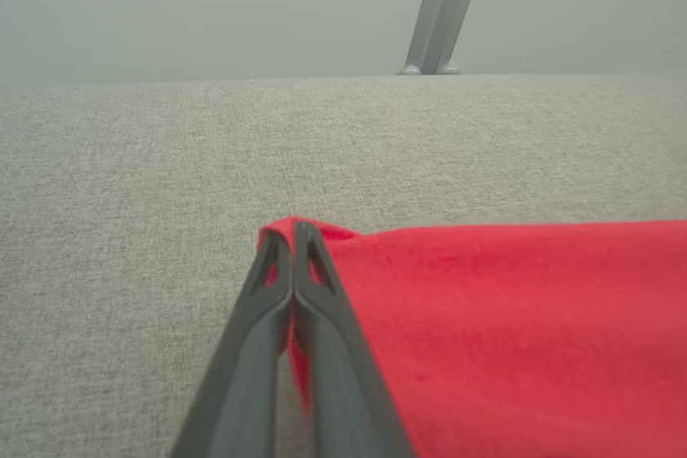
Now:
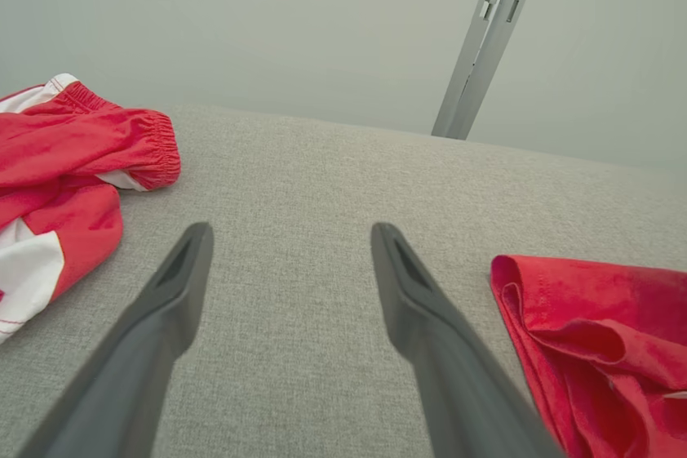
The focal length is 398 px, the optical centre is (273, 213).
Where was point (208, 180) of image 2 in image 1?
[41, 316]
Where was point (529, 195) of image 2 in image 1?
[656, 185]
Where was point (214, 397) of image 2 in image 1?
out of view
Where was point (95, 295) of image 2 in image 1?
out of view
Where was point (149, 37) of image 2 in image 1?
out of view
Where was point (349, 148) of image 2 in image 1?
[329, 141]
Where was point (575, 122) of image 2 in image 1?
[582, 16]
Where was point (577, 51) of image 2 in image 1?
out of view
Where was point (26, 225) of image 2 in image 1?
out of view
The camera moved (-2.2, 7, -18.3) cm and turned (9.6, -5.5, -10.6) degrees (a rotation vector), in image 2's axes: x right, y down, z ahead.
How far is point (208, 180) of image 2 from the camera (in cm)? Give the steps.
In image 1: (41, 316)
Lens distortion: small
With the camera's turn undone = (41, 316) rotated by (-9.6, 5.5, 10.6) degrees = (59, 341)
Disparity in y = 341 − 180 = 161 px
Pixels from centre = 341 − 213 = 128 px
Depth = (focal length × move down − pixels from centre × move ahead) / disparity = (398 × 7 − 128 × (-18.3)) / 161 = (2786 − (-2342.4)) / 161 = 5128.4 / 161 = 31.9 cm
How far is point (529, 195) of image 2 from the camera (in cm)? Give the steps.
In image 1: (656, 185)
Lens distortion: too large to triangulate
Depth by eye ≈ 35.5 cm
